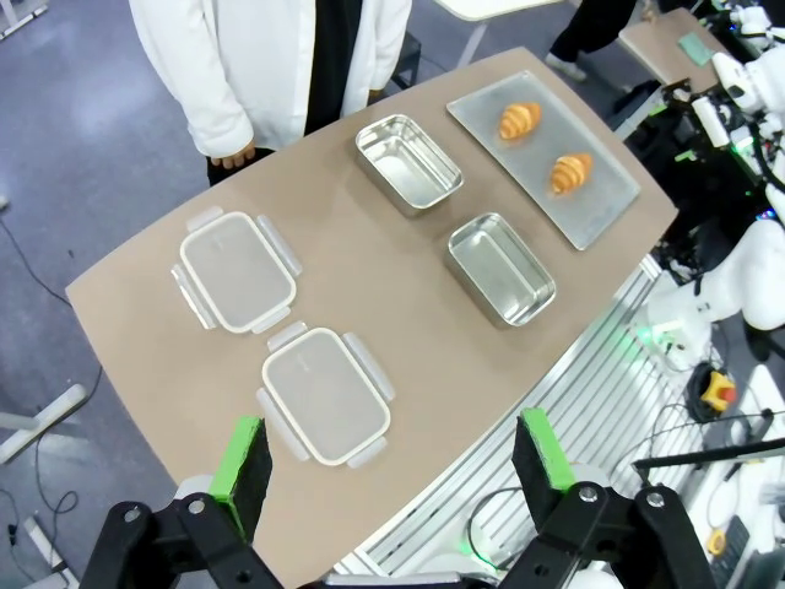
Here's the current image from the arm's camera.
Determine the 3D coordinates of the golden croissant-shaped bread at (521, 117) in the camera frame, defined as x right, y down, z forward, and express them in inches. (10.8, -15.3, 33.8)
